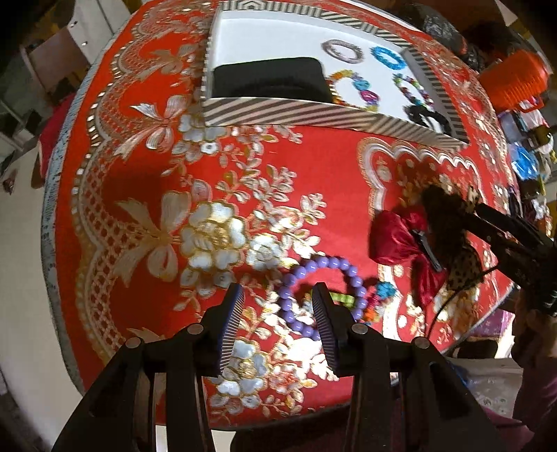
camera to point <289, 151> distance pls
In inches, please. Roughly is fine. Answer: 7 inches.
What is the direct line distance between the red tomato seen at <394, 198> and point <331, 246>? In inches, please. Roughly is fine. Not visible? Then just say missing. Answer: missing
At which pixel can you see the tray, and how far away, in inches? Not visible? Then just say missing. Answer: <313, 116>, 6 inches
